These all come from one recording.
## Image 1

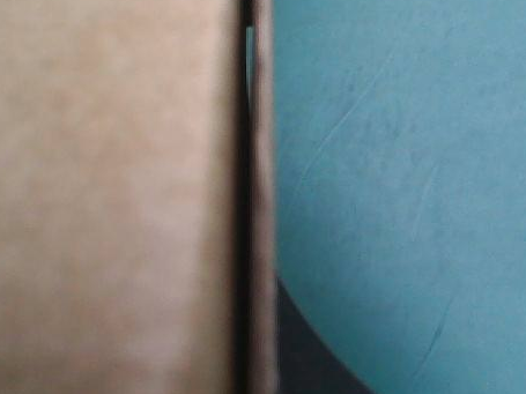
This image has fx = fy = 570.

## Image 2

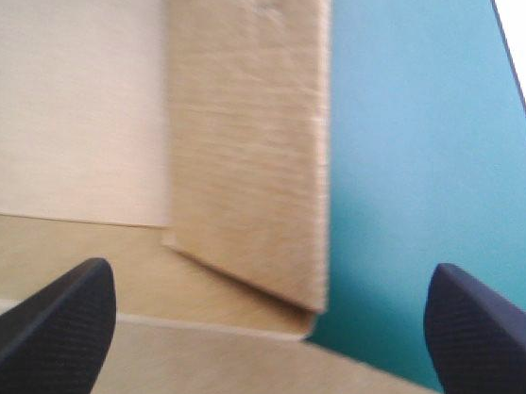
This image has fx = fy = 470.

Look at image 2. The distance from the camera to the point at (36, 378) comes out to 8.7 centimetres.
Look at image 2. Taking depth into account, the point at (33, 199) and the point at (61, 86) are 6.8 centimetres apart.
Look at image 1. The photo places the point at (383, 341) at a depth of 22.8 centimetres.
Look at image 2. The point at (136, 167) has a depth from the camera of 27.0 centimetres.
